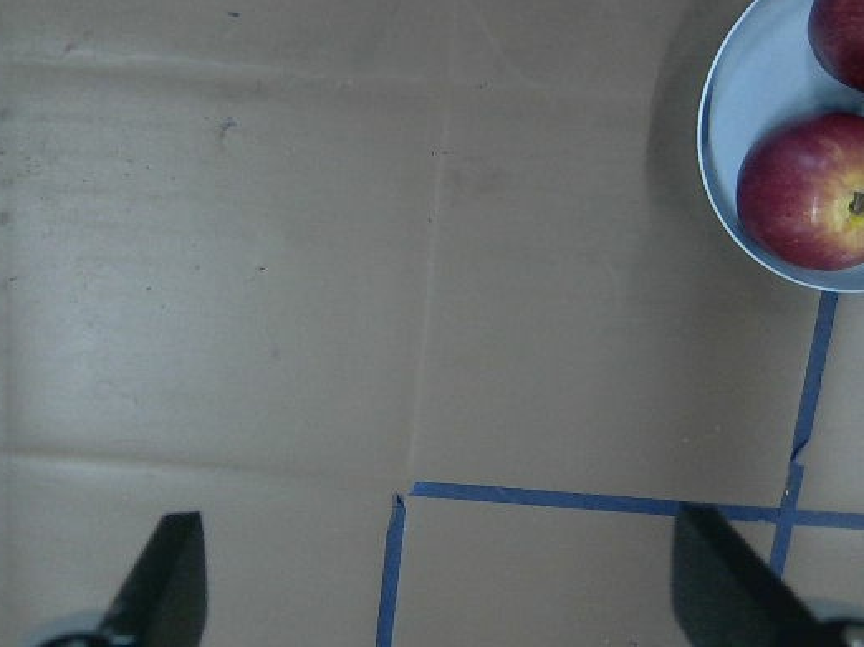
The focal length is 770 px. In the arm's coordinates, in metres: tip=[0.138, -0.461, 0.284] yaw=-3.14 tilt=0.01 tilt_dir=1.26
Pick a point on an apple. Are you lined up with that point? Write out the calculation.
Apple: at (821, 182)
Going straight down, the gripper lands at: (403, 297)
Gap right in the image ≈ 0.198 m
Gap up in the image ≈ 0.063 m
Image right, in the arm's axes = (cos(yaw), sin(yaw)) = (cos(-3.14), sin(-3.14)) = (-1.000, -0.002)
Image up, in the arm's axes = (-sin(yaw), cos(yaw)) = (0.002, -1.000)
Move = gap right × image right + gap up × image up = 0.198 × (-1.000, -0.002) + 0.063 × (0.002, -1.000) = (-0.198, -0.063) m
Target = tip + move = (0.138, -0.461) + (-0.198, -0.063) = (-0.060, -0.524) m
Distance to move = √((-0.198)² + (-0.063)²) = 0.208 m
Lined up (within 0.02 m)? 0.208 ≥ 0.02, so no
